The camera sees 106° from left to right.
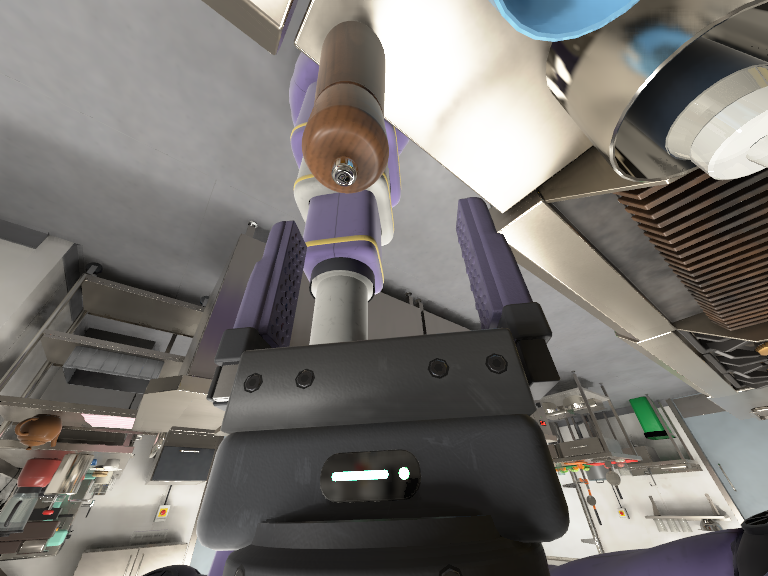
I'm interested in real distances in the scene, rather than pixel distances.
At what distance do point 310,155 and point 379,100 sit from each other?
64 millimetres

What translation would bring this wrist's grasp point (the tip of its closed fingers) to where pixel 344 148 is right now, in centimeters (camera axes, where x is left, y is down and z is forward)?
(1.7, -4.3, 2.1)

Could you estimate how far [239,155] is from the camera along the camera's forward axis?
48.44 inches

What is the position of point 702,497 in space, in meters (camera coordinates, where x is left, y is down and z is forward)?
(-4.450, 2.927, 4.027)

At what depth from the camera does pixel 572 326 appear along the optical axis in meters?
2.569

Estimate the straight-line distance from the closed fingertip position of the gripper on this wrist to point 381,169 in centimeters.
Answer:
5.0

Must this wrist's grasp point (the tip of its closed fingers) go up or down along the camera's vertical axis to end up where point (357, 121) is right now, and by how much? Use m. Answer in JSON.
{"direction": "up", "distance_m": 0.053}

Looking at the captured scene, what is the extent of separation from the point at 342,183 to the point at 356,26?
0.540 ft

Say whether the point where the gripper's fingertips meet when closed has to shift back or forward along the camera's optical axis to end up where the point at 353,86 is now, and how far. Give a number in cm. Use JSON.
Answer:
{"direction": "forward", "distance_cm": 3.4}

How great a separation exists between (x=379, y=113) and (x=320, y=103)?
3.2 centimetres

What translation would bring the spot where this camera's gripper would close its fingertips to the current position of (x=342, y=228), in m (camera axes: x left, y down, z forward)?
(0.073, -0.081, 0.401)

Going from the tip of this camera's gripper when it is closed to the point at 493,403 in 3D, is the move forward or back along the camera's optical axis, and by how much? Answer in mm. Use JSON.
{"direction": "back", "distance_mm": 67}

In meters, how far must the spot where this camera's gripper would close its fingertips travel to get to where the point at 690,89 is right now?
0.195

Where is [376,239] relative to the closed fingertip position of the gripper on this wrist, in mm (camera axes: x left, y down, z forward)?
(11, -63, 416)

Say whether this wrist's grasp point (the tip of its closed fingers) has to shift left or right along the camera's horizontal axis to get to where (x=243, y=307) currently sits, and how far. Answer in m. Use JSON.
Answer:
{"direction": "left", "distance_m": 0.044}

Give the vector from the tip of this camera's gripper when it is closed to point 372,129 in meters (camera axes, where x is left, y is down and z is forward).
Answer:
(0.003, -0.051, 0.017)

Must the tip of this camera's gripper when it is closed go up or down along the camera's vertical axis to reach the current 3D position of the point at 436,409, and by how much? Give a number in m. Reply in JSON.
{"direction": "down", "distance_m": 0.054}

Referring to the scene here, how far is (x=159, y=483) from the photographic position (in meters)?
3.029

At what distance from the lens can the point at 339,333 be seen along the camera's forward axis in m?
0.428

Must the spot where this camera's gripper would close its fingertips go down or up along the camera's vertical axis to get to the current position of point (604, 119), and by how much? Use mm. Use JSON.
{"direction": "up", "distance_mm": 82}
